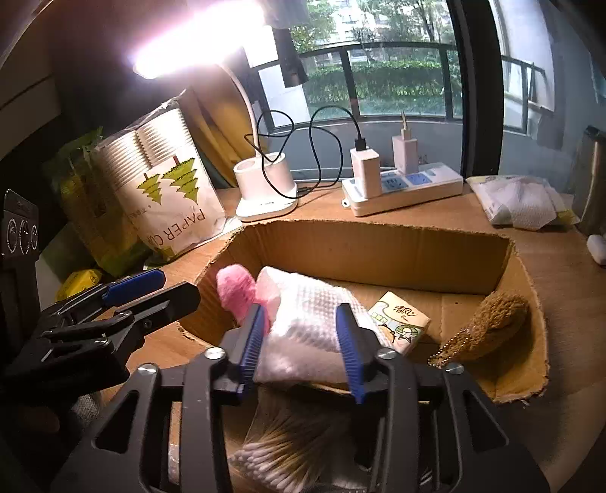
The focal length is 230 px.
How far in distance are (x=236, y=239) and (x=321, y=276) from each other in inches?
3.71

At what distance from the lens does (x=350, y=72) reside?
37.8cm

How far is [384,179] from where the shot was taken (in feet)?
1.048

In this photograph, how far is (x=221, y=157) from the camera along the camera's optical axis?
1.359 ft

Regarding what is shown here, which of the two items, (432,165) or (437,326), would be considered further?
(432,165)

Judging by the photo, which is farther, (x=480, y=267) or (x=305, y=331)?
(x=480, y=267)

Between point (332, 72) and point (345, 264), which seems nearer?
point (345, 264)

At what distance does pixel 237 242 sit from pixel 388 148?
0.414m

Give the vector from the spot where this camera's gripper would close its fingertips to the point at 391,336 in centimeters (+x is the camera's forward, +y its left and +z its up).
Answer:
(2.2, -6.6, -2.9)

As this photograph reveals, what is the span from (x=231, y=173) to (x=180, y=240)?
194 millimetres

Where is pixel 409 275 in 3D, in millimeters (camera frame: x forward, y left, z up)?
(196, -101, -26)

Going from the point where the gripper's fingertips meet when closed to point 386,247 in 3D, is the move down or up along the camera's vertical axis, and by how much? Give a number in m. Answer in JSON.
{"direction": "up", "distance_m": 0.036}

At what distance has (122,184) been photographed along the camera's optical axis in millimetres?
246

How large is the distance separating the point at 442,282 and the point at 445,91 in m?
0.414

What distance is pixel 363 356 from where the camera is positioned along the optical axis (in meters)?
0.075

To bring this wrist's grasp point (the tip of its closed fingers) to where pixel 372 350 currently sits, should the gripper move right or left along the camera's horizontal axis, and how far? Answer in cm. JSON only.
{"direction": "right", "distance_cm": 2.7}

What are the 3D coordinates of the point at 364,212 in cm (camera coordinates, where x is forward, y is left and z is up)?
(31.0, -9.0, 4.7)

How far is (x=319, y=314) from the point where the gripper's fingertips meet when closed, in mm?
12

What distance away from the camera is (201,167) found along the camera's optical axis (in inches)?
12.15

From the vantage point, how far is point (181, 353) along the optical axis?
209mm

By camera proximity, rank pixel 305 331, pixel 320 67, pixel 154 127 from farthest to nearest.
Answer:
pixel 320 67 → pixel 154 127 → pixel 305 331

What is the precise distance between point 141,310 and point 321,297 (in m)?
0.109

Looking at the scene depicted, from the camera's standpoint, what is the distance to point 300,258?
0.238 metres

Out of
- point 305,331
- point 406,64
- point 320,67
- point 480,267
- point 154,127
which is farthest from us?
point 320,67

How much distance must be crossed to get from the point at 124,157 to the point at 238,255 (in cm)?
21.7

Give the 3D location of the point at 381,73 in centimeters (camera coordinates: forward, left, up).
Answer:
(35.5, -16.7, 35.3)

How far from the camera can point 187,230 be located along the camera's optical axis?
32.3 centimetres
